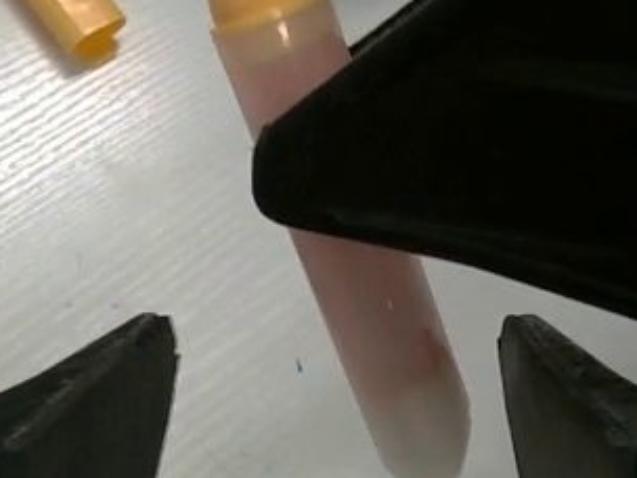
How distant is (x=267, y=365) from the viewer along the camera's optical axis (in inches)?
11.44

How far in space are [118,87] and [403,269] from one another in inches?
8.02

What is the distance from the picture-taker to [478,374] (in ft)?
1.05

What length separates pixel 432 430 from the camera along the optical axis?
129 mm

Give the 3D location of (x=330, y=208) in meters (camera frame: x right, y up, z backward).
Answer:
(0.002, 0.004, -0.106)

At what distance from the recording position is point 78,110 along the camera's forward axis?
29.0 centimetres

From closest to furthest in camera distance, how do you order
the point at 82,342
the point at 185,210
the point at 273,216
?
the point at 273,216, the point at 82,342, the point at 185,210

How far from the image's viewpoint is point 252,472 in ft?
0.92

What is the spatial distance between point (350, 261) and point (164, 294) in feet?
0.58

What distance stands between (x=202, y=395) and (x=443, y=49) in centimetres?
20.7

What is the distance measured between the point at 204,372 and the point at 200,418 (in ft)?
0.05

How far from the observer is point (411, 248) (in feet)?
0.34

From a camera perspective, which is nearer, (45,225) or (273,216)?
(273,216)

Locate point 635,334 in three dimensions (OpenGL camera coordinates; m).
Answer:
(0.141, -0.042, -0.355)

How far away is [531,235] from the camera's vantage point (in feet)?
0.31

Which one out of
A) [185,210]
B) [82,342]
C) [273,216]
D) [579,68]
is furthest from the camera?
[185,210]

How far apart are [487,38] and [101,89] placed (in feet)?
0.74

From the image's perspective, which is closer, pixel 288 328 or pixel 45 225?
pixel 45 225

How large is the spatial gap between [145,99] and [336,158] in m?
0.21

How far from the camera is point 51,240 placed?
0.28 m

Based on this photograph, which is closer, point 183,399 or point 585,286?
point 585,286

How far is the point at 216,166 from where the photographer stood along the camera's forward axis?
0.30m

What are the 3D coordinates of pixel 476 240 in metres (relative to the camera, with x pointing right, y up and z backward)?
(0.019, 0.000, -0.098)
